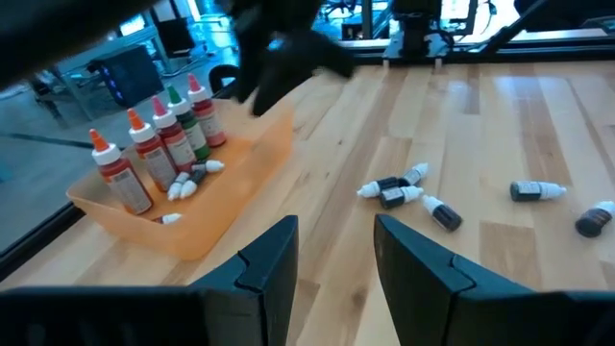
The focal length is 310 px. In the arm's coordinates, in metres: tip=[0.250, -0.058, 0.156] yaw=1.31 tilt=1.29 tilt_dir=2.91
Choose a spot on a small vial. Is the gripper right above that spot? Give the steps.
Small vial: pixel (447, 217)
Going straight down, the gripper lands: below the image
Error right in the image ≈ 0.111 m
Error up in the image ≈ 0.147 m
Image right, in the arm's axes = (cos(yaw), sin(yaw)) = (cos(1.31), sin(1.31)) = (0.258, 0.966)
Image up, in the arm's axes = (-sin(yaw), cos(yaw)) = (-0.966, 0.258)
Move = error right × image right + error up × image up = 0.111 × (0.258, 0.966) + 0.147 × (-0.966, 0.258) = (-0.113, 0.145) m
Target = tip + move = (0.250, -0.058) + (-0.113, 0.145) = (0.137, 0.087) m
Length of the move = √((-0.113)² + 0.145²) = 0.184 m
Lined up (within 0.02 m)? 0.184 ≥ 0.02, so no
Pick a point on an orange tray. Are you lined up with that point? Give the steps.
Orange tray: pixel (255, 152)
Going straight down, the gripper lands: below the image
Error right in the image ≈ -0.090 m
Error up in the image ≈ 0.251 m
Image right, in the arm's axes = (cos(yaw), sin(yaw)) = (cos(1.31), sin(1.31)) = (0.258, 0.966)
Image up, in the arm's axes = (-sin(yaw), cos(yaw)) = (-0.966, 0.258)
Move = error right × image right + error up × image up = -0.090 × (0.258, 0.966) + 0.251 × (-0.966, 0.258) = (-0.266, -0.022) m
Target = tip + move = (0.250, -0.058) + (-0.266, -0.022) = (-0.016, -0.080) m
Length of the move = √((-0.266)² + (-0.022)²) = 0.267 m
Lined up (within 0.02 m)? 0.267 ≥ 0.02, so no
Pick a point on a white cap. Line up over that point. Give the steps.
White cap: pixel (106, 157)
Going straight down, the gripper lands: below the image
Error right in the image ≈ -0.257 m
Error up in the image ≈ 0.226 m
Image right, in the arm's axes = (cos(yaw), sin(yaw)) = (cos(1.31), sin(1.31)) = (0.258, 0.966)
Image up, in the arm's axes = (-sin(yaw), cos(yaw)) = (-0.966, 0.258)
Move = error right × image right + error up × image up = -0.257 × (0.258, 0.966) + 0.226 × (-0.966, 0.258) = (-0.285, -0.190) m
Target = tip + move = (0.250, -0.058) + (-0.285, -0.190) = (-0.035, -0.248) m
Length of the move = √((-0.285)² + (-0.190)²) = 0.343 m
Lined up before moving (within 0.02 m)? 0.343 ≥ 0.02, so no
